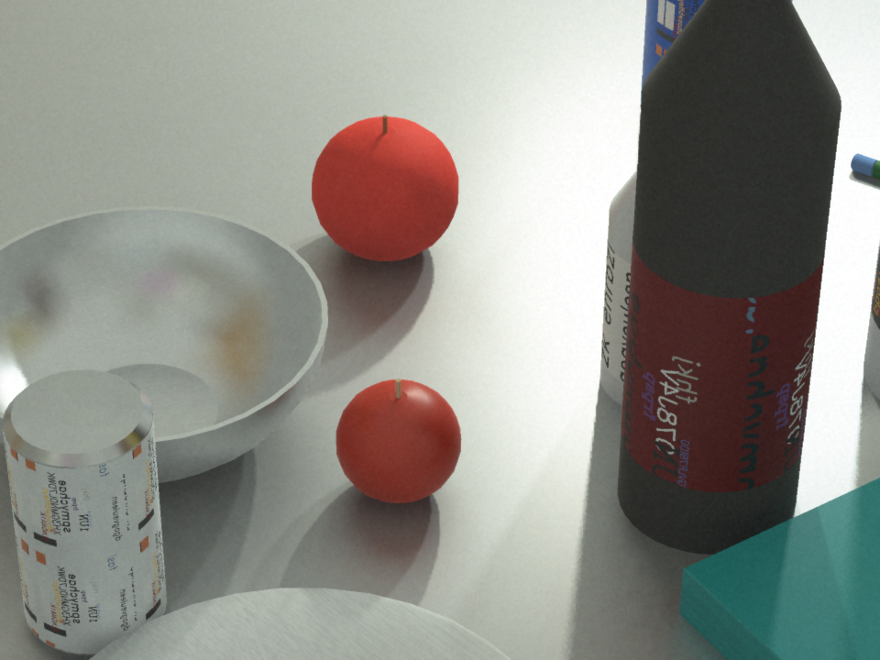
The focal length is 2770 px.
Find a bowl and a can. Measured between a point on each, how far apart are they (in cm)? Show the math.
Bowl: pixel (167, 323), depth ≈ 144.9 cm
Can: pixel (85, 509), depth ≈ 121.4 cm
Gap in the image plane ≈ 8.3 cm
Depth gap = 144.9 - 121.4 = 23.5 cm
Total distance = √(gap in the image plane² + depth gap²) = √(8.3² + 23.5²) = 24.9 cm
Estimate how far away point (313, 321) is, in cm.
139.5
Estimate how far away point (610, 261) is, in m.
1.378
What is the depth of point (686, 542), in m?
1.329
